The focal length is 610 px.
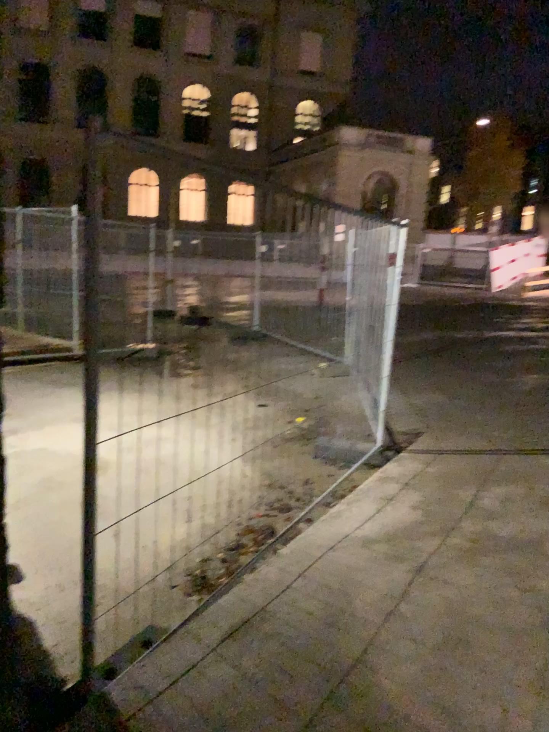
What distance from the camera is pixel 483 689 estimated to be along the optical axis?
2.12 metres

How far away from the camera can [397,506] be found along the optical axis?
386cm

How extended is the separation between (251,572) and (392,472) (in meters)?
2.00

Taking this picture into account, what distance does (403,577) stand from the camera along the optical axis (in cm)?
288

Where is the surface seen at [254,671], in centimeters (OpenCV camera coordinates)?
(-6, 107, 207)

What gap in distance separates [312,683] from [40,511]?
2286 millimetres

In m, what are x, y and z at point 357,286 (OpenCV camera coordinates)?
(0.57, -0.49, 4.15)

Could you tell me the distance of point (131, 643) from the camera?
2293 mm

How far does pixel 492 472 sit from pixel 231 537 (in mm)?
2355

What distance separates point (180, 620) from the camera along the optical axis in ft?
7.91

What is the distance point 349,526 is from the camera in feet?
11.4

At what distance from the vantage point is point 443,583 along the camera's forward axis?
2859 mm

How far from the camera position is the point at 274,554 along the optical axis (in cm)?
305

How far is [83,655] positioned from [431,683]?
119 centimetres

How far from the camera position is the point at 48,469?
14.3 feet

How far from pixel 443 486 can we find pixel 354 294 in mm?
1501

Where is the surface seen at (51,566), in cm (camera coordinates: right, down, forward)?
(-114, 107, 313)
